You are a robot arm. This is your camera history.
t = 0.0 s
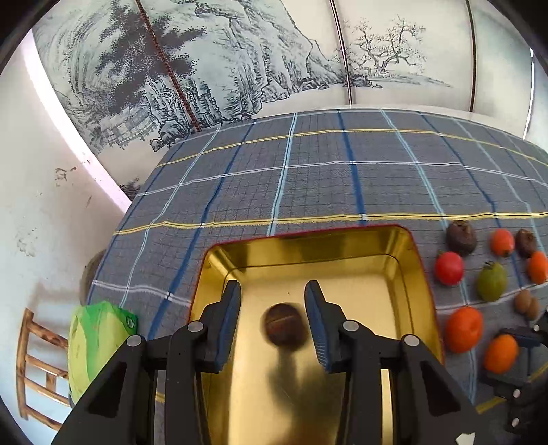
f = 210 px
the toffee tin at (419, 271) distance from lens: 0.125 metres.
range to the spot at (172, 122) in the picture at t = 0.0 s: 0.570 metres.
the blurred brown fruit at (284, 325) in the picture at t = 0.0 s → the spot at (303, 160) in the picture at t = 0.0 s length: 0.243 metres.
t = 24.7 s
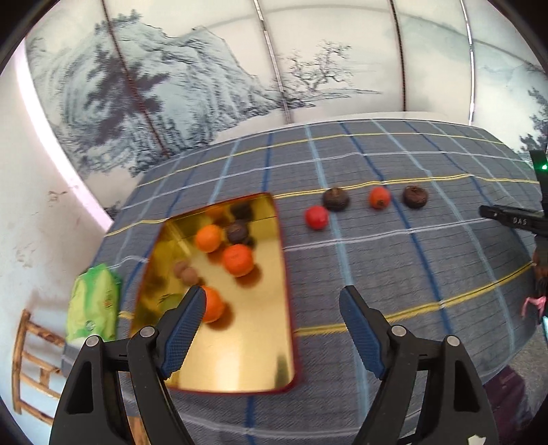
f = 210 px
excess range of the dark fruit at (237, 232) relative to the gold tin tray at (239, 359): 0.092 metres.
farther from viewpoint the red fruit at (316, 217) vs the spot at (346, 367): The red fruit at (316, 217).
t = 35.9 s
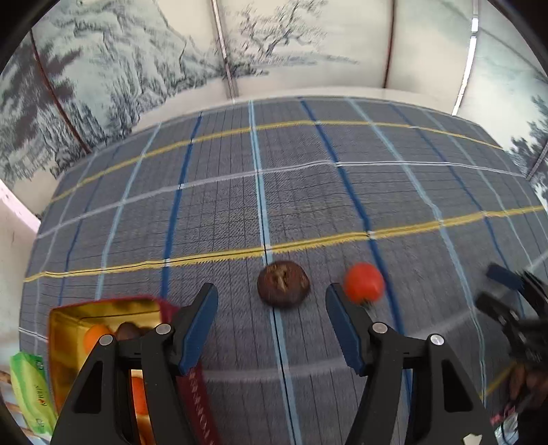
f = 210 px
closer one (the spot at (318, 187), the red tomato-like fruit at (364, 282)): The red tomato-like fruit at (364, 282).
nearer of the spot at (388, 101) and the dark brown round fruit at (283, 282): The dark brown round fruit at (283, 282).
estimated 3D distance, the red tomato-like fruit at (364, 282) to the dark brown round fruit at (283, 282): 0.061 metres.
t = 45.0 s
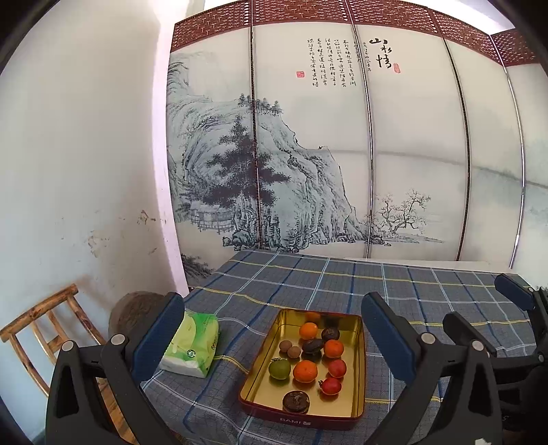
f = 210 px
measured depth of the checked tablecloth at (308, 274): 0.680 metres.
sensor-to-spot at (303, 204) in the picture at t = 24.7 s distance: 0.323 metres.
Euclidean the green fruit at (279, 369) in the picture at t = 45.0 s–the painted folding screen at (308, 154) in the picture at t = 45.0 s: 0.779 metres.
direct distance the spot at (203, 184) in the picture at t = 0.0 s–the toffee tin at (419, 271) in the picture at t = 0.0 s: 0.336 metres.
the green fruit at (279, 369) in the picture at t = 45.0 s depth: 0.294 metres.
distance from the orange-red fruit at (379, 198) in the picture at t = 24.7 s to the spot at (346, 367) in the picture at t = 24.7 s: 0.218 metres.
